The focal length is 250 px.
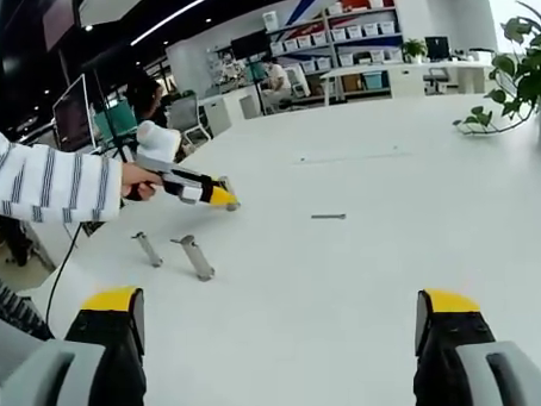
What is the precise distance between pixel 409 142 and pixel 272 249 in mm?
424

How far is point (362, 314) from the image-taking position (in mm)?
222

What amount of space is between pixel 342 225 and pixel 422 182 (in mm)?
171

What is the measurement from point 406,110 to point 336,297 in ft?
2.503

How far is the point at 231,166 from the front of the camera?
0.688 metres

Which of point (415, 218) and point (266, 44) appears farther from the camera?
point (266, 44)

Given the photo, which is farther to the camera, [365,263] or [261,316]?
[365,263]

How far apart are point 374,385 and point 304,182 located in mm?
387

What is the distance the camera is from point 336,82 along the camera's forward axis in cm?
434.6

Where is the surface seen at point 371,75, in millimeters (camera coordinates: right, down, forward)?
(1912, -2360, 4045)

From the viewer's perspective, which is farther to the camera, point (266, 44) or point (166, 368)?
point (266, 44)

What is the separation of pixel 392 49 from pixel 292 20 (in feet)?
7.424

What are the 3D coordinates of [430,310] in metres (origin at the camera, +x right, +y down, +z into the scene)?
(0.088, 0.061, 0.111)

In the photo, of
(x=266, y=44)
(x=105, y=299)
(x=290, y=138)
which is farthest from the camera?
(x=266, y=44)

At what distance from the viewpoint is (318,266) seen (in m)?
0.297

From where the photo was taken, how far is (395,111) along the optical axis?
2.496 feet

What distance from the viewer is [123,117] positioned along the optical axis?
1648 mm

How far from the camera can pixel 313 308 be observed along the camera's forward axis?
9.70 inches

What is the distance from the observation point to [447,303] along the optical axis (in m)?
0.110

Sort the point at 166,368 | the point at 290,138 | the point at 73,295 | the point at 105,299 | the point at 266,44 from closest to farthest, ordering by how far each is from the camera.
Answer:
the point at 105,299 < the point at 166,368 < the point at 73,295 < the point at 290,138 < the point at 266,44

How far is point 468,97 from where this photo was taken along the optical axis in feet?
2.435

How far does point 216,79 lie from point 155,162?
5858mm

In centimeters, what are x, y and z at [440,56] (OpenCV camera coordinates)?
(224.9, -185.9, 233.5)
